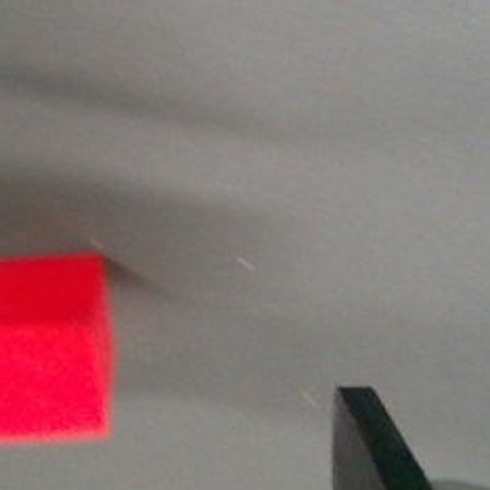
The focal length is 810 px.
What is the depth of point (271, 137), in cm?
21.6
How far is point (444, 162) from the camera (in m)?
0.217
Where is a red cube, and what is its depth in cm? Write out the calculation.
Position in the image: (32, 336)
Opposite edges: (28, 260), (37, 439)
Size in pixels = √((37 − 28)² + (439 − 260)²) = 179 px
Actual size ≈ 4.7 cm
Distance from the camera = focal length × actual size / size in pixels = 810 × 4.7 / 179 = 21.3 cm
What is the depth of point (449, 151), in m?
0.216
